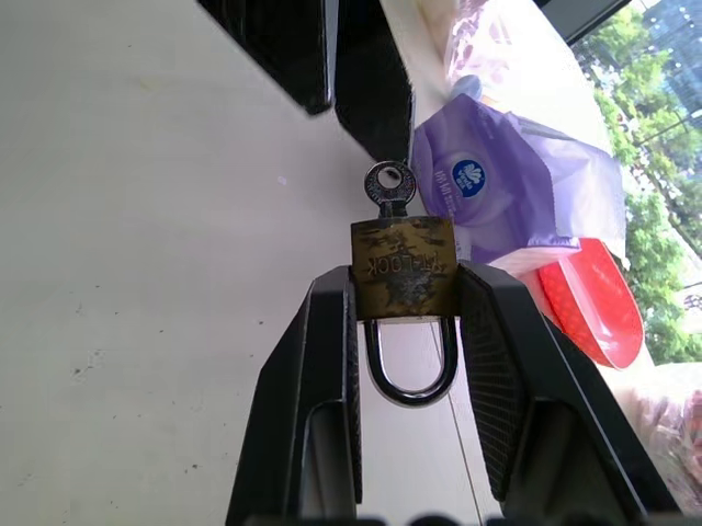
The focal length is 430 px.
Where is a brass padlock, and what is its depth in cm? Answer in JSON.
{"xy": [403, 269], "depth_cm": 9.6}
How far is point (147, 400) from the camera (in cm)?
16.3
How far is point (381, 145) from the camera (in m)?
0.128
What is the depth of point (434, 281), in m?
0.095
